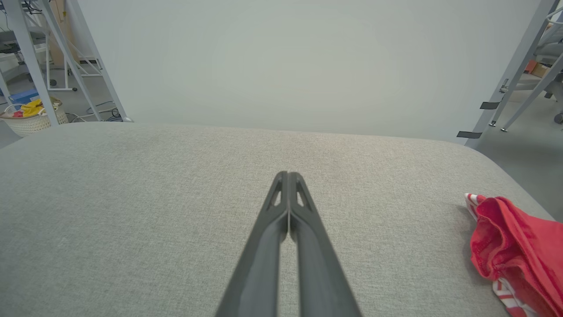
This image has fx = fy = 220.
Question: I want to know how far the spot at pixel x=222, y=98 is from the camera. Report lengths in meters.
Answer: Approx. 0.70 m.

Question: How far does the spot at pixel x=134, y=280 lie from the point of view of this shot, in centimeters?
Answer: Approx. 22 cm.

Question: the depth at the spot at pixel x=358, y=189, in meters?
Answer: Approx. 0.32 m.

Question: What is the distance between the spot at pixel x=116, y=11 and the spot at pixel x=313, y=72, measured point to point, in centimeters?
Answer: Approx. 59 cm.

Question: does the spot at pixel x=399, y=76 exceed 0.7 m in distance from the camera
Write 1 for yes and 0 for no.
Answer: 0

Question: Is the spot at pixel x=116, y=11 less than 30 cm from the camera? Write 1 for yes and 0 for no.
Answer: 0

